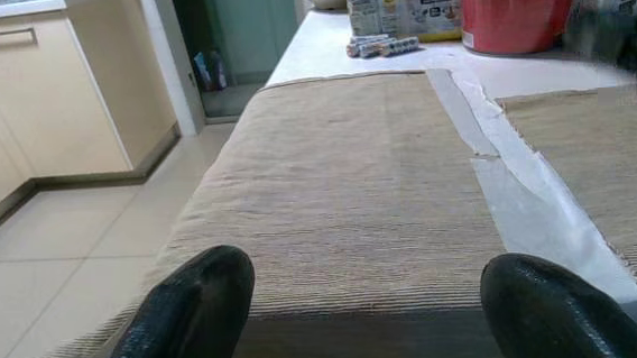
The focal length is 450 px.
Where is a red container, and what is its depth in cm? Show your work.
Position in the image: (516, 1)
Edge pixels: (462, 7), (569, 7)
Size in pixels = 569 - 462 = 107 px
Real size ≈ 9.9 cm
Depth = focal length × real size / size in pixels = 450 × 9.9 / 107 = 41.6 cm
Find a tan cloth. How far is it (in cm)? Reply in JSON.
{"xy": [342, 183], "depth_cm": 27.9}
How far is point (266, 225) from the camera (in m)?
0.25
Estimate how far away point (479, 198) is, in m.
0.25
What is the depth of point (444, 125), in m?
0.34
